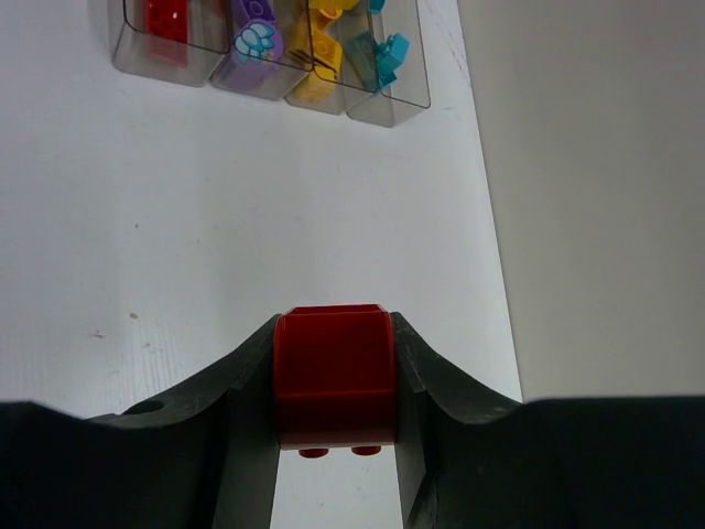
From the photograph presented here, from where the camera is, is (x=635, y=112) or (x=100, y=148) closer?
(x=100, y=148)

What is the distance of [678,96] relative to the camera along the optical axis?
0.460 m

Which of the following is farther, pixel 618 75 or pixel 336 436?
pixel 618 75

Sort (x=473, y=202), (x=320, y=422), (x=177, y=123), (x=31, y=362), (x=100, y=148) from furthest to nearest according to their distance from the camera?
1. (x=473, y=202)
2. (x=177, y=123)
3. (x=100, y=148)
4. (x=31, y=362)
5. (x=320, y=422)

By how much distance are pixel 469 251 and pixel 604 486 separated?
0.575 meters

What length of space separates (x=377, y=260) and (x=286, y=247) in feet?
0.369

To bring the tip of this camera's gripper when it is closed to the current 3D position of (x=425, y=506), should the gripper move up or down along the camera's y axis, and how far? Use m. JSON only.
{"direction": "down", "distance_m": 0.022}

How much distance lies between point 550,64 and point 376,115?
258mm

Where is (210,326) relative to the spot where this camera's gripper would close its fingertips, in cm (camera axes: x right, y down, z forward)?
(-11.5, 3.0, 21.4)

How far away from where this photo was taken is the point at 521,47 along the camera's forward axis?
0.588 metres

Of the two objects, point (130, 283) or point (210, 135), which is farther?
point (210, 135)

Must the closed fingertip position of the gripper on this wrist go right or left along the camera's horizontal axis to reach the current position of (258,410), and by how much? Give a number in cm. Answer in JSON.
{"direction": "left", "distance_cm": 1.7}

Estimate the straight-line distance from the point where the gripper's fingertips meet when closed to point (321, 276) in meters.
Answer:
0.289

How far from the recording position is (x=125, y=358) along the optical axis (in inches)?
12.62

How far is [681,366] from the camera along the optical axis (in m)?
0.468

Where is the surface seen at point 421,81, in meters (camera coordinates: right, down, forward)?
(0.077, -0.216, 0.502)

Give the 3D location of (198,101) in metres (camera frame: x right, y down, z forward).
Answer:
(-0.139, -0.147, 0.385)

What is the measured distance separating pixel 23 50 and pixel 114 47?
0.061 meters

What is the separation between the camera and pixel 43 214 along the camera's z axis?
302 mm

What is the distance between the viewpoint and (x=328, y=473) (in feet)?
1.343

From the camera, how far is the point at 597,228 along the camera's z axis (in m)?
0.527

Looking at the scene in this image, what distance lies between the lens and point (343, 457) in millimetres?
423

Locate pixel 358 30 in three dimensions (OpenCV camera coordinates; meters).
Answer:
(0.004, -0.258, 0.470)

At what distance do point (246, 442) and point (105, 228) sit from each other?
0.295 meters

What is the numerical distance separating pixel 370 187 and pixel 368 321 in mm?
385

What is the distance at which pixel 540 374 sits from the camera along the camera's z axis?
1.943ft

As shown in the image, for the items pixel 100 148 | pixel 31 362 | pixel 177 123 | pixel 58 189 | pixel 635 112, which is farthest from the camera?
pixel 635 112
